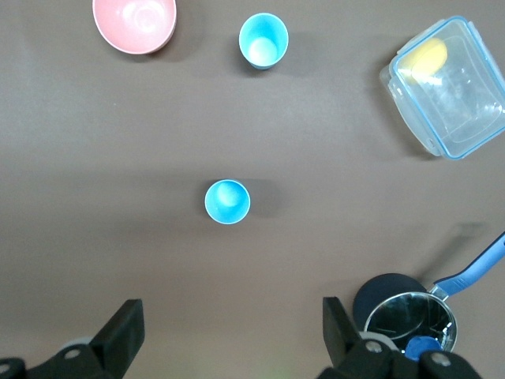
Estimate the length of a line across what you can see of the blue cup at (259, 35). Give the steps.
Physical size ≈ 8.2 cm
Endpoints: (245, 21), (281, 57)
Apparent size = √((281 − 245)² + (57 − 21)²) = 51 px
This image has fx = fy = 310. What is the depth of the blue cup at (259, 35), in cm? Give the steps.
Depth = focal length × physical size ÷ apparent size = 310 × 8.2 ÷ 51 = 49.8 cm
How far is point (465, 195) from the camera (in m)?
0.59
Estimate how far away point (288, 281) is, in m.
0.63
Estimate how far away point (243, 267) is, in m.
0.62
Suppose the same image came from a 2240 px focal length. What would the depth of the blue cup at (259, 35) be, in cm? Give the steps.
Depth = focal length × physical size ÷ apparent size = 2240 × 8.2 ÷ 51 = 360.2 cm
